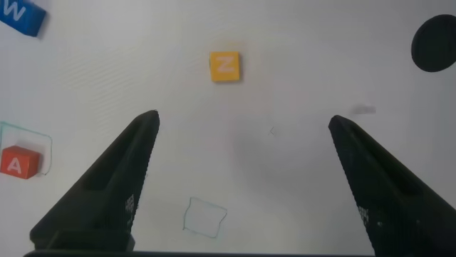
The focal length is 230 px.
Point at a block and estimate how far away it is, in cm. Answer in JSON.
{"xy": [19, 158], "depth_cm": 25.7}
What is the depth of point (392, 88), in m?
0.264
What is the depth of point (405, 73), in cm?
26.0
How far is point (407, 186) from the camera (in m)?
0.082
